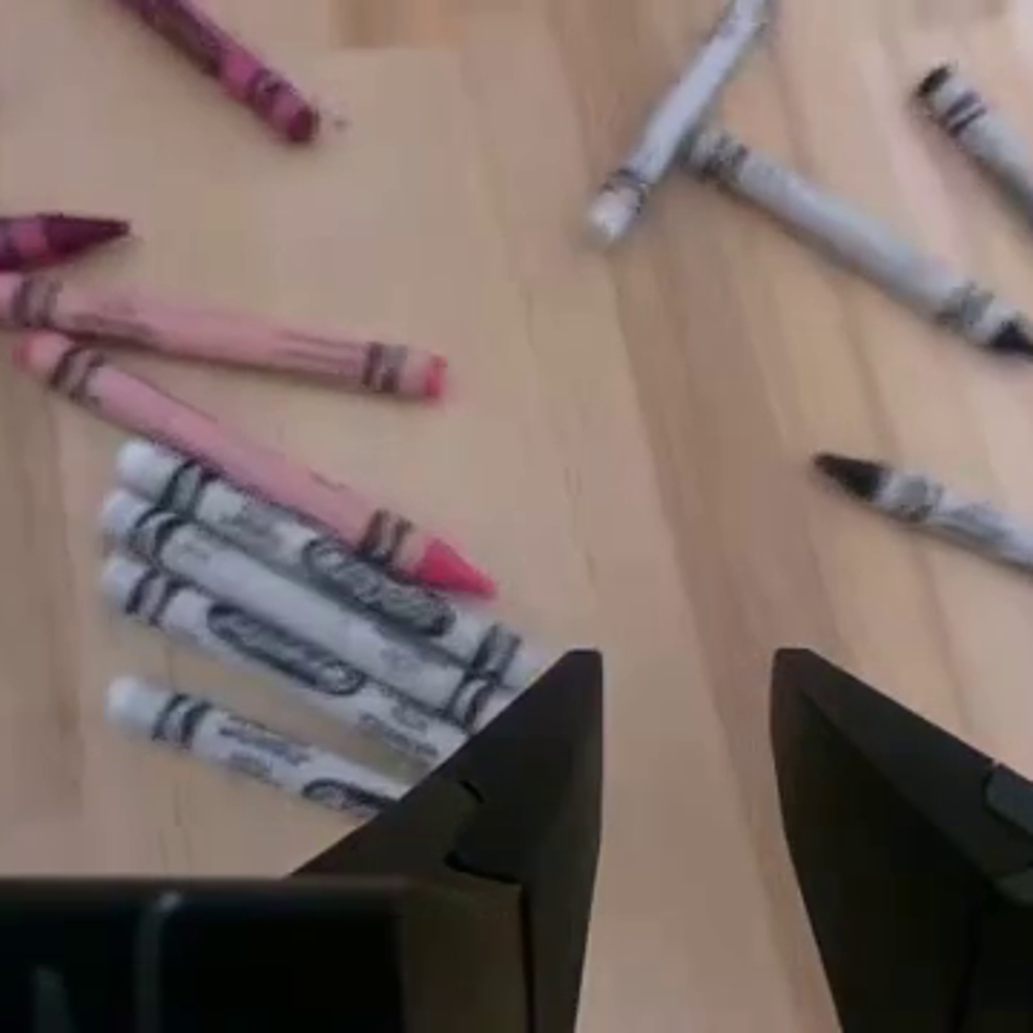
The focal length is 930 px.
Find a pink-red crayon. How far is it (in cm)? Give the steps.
Location: (61, 362)
Endpoints: (22, 341), (488, 596)
Span in pixels = √((488 - 22)² + (596 - 341)²) = 531 px
Actual span ≈ 9.2 cm
Distance from the camera = focal length × actual span / span in pixels = 930 × 9.2 / 531 = 16.1 cm
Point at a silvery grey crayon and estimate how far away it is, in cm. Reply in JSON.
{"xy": [911, 274], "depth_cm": 20.1}
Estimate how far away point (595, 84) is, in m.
0.201
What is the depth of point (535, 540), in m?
0.175
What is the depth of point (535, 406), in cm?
18.2
